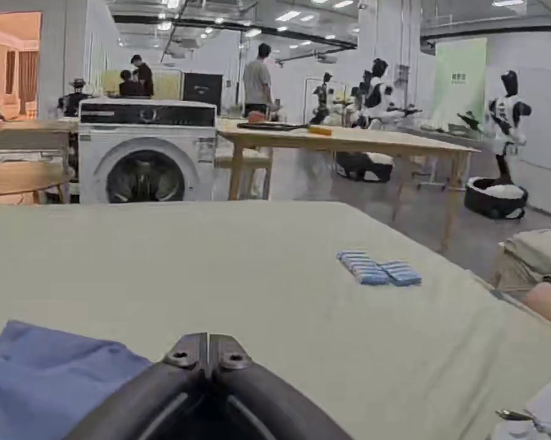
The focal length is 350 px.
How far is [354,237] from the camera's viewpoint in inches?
35.41

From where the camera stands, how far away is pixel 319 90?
6.548 m

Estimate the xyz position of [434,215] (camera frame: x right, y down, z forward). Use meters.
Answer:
(1.612, -0.015, 3.386)

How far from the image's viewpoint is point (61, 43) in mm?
4742

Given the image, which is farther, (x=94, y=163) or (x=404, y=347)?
(x=94, y=163)

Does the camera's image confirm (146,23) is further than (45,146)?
Yes

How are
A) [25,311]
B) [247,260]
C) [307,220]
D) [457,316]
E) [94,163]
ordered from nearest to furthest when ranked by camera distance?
[25,311] < [457,316] < [247,260] < [307,220] < [94,163]

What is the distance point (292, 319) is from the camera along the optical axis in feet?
1.724

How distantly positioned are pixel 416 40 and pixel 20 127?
705.4 centimetres

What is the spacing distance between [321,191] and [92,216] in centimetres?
339.5

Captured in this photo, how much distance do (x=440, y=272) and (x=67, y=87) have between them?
20.683ft

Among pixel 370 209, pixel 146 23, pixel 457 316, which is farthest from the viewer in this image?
pixel 146 23

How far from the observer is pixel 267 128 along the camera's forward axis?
1663 millimetres

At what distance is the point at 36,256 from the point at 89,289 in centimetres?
16.8

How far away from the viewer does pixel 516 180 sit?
3.539 m

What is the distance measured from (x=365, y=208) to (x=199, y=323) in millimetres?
3154

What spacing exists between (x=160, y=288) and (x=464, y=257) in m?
2.461

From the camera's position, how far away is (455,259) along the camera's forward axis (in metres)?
2.366

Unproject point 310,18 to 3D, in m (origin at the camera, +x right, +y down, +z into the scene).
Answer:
(1.056, -5.008, 7.947)

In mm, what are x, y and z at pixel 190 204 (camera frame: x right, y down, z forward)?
(-247, -44, 1006)

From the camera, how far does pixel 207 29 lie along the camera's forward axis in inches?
285.73

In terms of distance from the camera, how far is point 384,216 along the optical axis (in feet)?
10.490

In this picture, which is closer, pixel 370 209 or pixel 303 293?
pixel 303 293
